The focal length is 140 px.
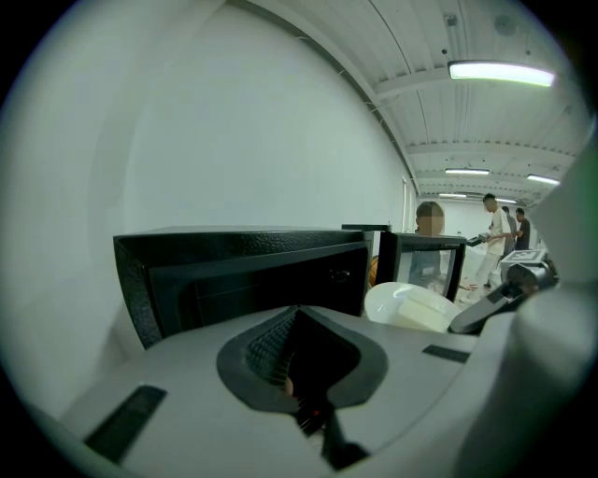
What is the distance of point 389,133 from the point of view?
183.0 centimetres

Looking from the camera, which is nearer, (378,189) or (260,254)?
(260,254)

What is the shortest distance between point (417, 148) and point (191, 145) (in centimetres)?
355.4

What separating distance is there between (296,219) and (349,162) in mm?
766

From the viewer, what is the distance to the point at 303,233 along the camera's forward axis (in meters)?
0.14

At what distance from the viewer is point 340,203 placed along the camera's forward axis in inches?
41.12

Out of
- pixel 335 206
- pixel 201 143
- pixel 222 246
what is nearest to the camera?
pixel 222 246

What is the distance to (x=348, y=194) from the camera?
1.11 m

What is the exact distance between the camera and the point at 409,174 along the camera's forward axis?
2938 millimetres

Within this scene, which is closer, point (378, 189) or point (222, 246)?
point (222, 246)

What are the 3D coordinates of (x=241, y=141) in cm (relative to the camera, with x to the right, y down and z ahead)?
(-25.5, -42.6, 52.0)

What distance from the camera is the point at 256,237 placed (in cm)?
10.8

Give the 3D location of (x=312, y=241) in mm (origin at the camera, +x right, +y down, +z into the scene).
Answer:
(14, 3, 151)

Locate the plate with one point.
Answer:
(406,303)

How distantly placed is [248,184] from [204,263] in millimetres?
578

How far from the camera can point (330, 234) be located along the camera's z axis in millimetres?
170

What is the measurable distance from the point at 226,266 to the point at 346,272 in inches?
10.13

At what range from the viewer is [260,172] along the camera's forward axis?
0.60 meters
